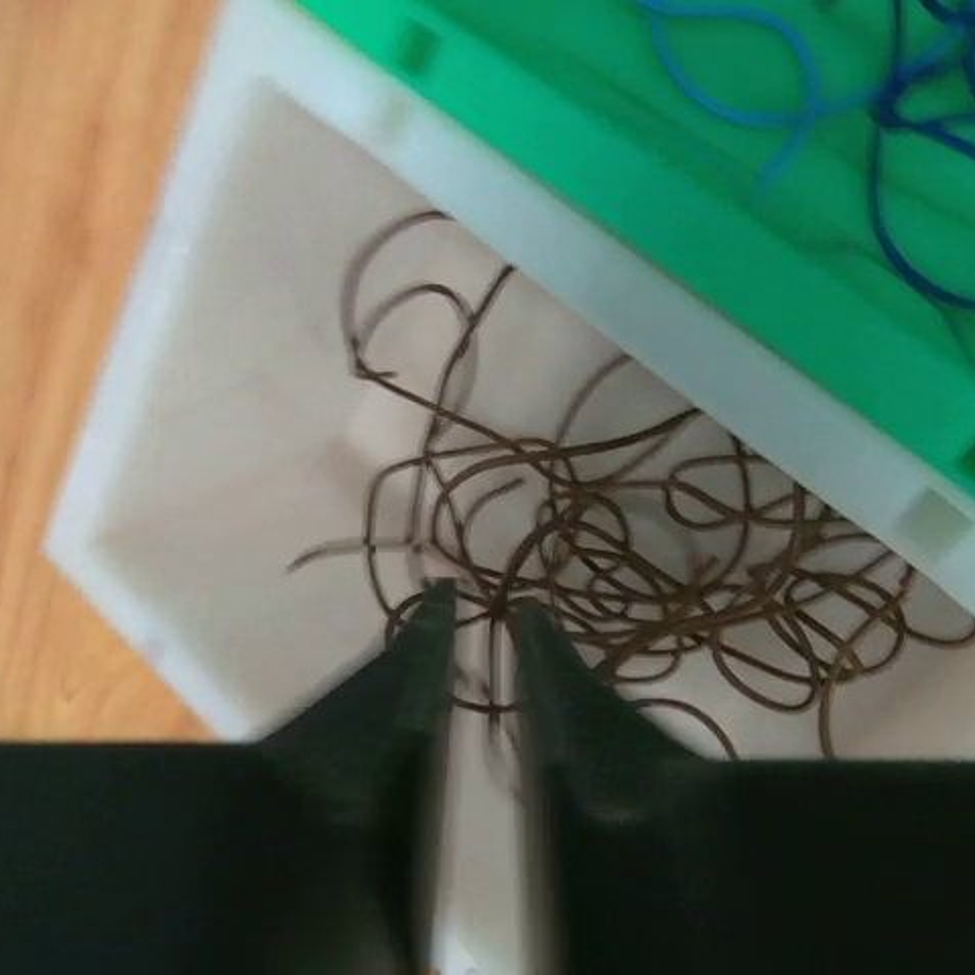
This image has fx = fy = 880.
Prompt: Distance of the white bin @ x=236, y=441 from the gripper fingertips? Tell me briefly.
Response: The gap is 0.075 metres.

